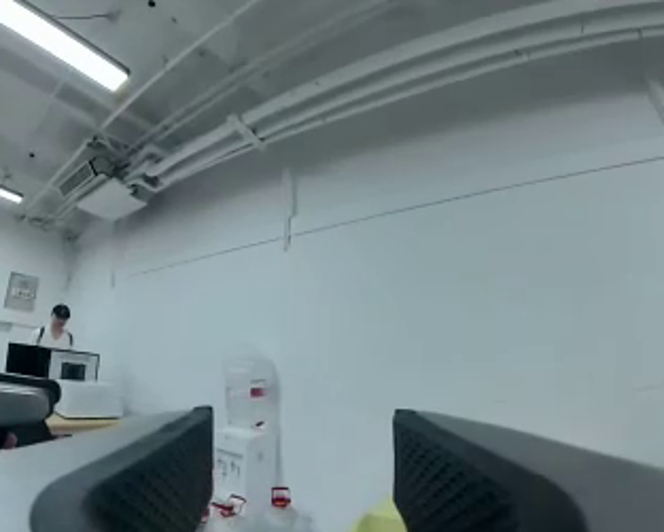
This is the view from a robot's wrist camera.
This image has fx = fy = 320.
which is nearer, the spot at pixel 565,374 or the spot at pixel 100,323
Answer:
Going with the spot at pixel 565,374.
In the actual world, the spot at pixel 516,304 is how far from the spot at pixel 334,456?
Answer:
About 1.34 meters, straight-line.
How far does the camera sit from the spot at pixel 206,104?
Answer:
It's 2.40 meters away.
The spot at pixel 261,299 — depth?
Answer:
Estimated at 2.36 meters.
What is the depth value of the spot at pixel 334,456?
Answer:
Maybe 1.77 meters.
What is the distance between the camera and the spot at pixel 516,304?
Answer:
Depth: 1.56 meters.
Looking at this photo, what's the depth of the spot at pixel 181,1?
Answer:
Somewhere near 1.94 meters.
